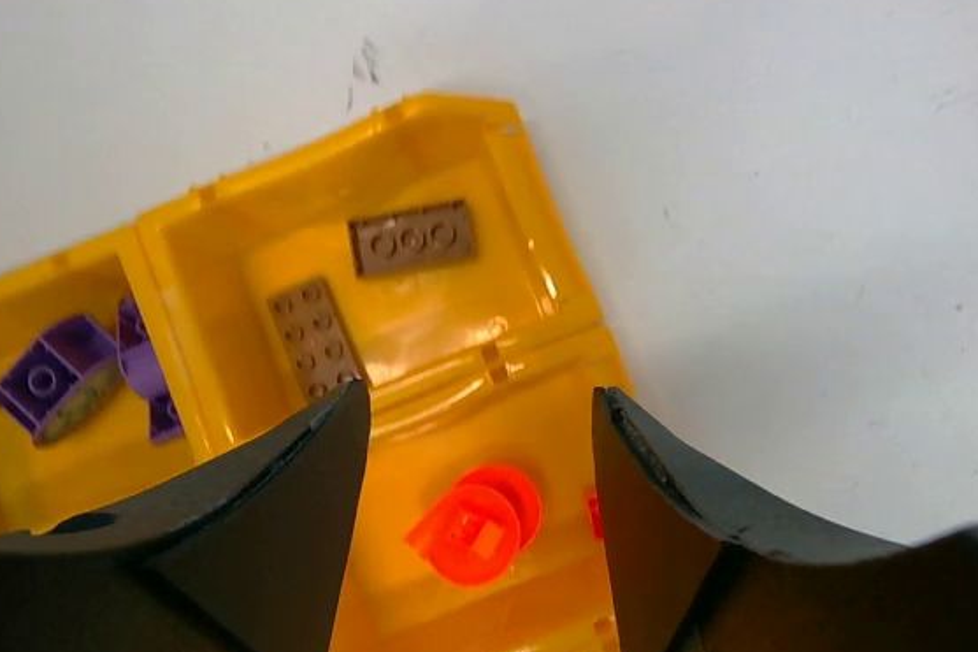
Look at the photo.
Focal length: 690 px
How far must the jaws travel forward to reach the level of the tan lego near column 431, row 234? 0.179 m
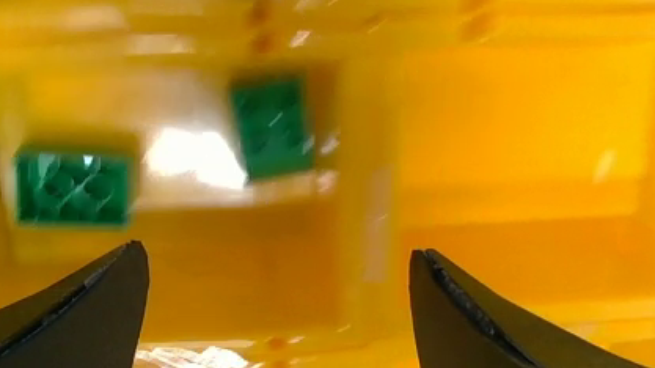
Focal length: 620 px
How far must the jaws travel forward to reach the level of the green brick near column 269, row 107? 0.109 m
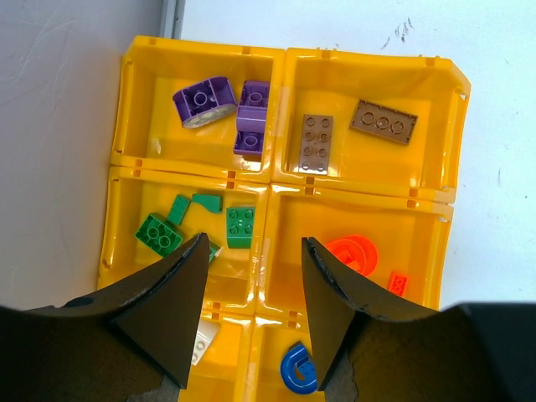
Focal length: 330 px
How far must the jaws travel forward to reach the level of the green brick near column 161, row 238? 0.116 m
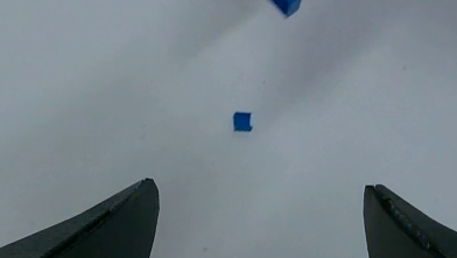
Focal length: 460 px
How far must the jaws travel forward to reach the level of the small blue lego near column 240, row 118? 0.204 m
